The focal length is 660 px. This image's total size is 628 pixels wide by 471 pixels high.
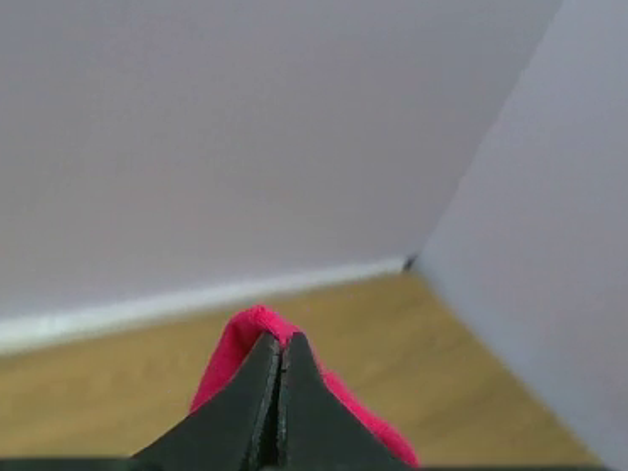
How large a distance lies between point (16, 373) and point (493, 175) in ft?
2.105

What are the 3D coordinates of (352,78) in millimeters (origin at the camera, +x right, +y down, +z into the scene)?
(41, -163, 702)

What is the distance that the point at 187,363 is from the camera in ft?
2.339

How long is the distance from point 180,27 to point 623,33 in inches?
20.30

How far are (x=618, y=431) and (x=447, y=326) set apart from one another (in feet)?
0.839

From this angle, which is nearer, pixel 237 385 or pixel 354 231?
pixel 237 385

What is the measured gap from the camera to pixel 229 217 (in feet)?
2.372

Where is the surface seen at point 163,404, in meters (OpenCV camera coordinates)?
(-0.151, 0.169, 0.655)

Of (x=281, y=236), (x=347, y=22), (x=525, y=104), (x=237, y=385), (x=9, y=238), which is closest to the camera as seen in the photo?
(x=237, y=385)

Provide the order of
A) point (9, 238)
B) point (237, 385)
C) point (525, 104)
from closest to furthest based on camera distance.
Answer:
point (237, 385) → point (9, 238) → point (525, 104)

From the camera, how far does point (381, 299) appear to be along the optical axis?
0.942 metres

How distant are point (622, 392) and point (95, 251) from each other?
640 millimetres

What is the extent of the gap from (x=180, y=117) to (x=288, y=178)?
0.168 metres

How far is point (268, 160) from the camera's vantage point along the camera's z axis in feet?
2.310

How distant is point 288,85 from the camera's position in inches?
25.85

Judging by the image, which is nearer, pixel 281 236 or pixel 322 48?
pixel 322 48

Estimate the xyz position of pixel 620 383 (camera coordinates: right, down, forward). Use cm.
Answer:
(37.8, 18.3, 80.9)

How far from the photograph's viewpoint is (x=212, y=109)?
62.3cm

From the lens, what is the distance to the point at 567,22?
815mm

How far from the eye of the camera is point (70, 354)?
26.29 inches

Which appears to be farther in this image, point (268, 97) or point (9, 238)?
point (268, 97)

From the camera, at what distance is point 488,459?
74.2cm

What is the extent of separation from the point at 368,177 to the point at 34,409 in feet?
1.492
